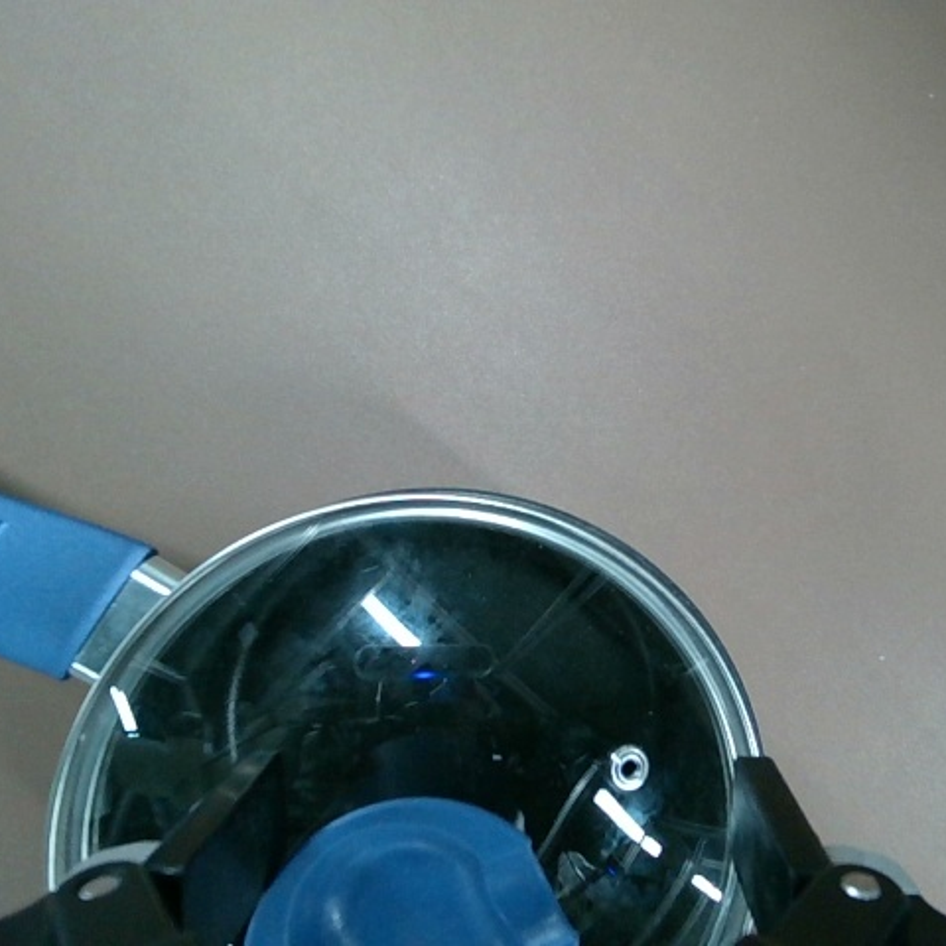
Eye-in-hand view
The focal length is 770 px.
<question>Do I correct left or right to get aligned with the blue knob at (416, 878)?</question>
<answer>Confirmed: left.</answer>
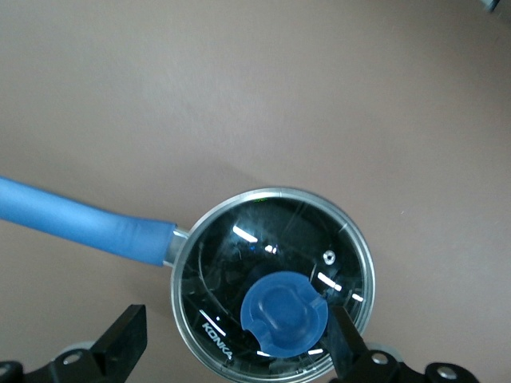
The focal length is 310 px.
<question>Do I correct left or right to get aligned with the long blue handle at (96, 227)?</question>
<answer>Confirmed: left.</answer>
